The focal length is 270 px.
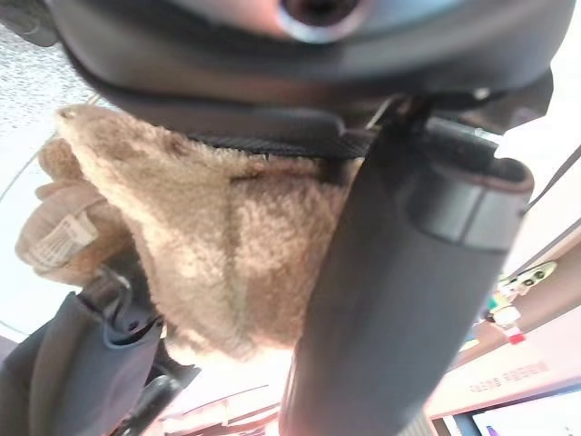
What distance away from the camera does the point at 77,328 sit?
0.383ft

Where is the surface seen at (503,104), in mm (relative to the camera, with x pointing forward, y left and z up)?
(53, -38, 24)

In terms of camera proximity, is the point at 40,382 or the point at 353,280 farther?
the point at 40,382

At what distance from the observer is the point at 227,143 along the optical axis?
0.220 ft

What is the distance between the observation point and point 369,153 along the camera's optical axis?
6.6 cm

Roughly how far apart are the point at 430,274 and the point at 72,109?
0.337 ft

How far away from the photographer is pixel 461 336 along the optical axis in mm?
67

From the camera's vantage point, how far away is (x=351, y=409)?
77mm

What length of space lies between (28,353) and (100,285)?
0.073 m

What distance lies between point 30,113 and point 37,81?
7.2 cm

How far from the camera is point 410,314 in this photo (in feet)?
0.213

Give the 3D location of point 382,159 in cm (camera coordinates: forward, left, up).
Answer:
(6.2, -1.7, 1.6)

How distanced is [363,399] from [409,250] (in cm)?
4.4

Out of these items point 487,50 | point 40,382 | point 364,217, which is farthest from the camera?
point 40,382

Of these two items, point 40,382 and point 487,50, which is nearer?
point 487,50

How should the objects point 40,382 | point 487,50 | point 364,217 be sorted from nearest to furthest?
point 487,50
point 364,217
point 40,382

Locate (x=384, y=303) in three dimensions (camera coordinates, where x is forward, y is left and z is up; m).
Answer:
(0.066, -0.019, -0.018)

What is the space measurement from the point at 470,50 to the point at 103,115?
84mm

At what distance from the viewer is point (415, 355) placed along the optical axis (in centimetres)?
6.8

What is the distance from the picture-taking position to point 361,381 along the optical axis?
0.240 feet

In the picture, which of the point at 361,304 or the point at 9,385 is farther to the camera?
the point at 9,385

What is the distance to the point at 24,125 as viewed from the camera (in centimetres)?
53.6
